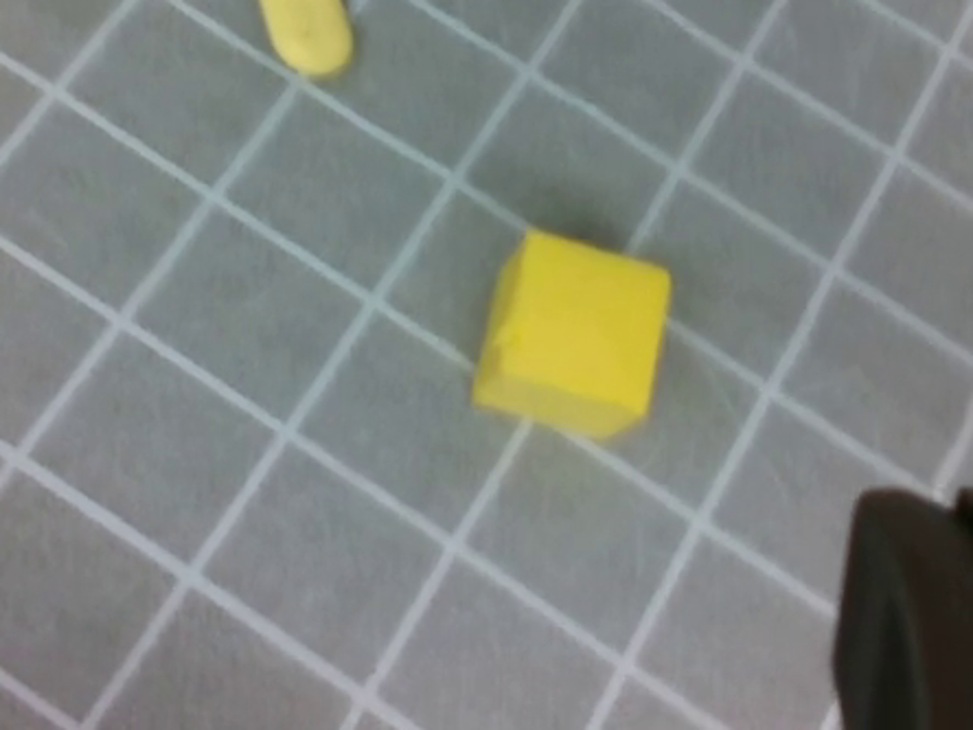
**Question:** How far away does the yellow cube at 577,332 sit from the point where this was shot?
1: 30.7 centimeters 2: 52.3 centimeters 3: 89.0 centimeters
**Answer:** 1

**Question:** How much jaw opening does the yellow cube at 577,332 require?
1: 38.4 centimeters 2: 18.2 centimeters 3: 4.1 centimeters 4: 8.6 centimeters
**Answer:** 3

